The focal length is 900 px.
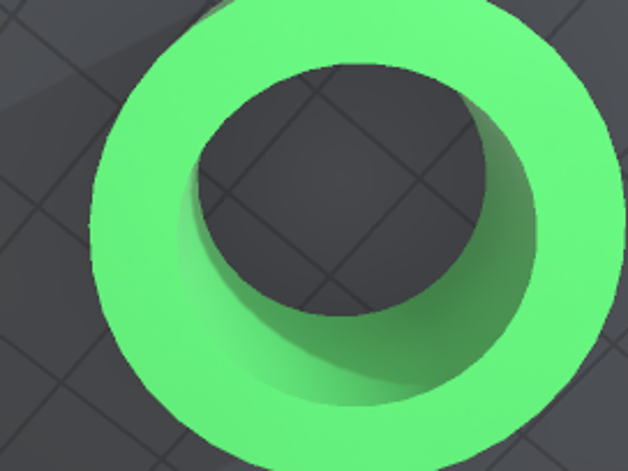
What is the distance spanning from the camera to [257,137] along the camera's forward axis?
0.23 meters

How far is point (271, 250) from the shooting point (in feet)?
0.80

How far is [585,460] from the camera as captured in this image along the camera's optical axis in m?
0.27

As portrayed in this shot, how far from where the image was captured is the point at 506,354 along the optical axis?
0.20 m

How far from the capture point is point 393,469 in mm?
210

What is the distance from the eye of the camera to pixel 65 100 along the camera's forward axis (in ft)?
0.75

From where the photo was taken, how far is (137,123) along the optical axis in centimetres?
18.3

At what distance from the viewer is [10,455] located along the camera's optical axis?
260 millimetres

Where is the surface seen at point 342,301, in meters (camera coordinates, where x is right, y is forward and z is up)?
(0.008, 0.249, -0.017)

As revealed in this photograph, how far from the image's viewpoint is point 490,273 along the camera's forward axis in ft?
0.73
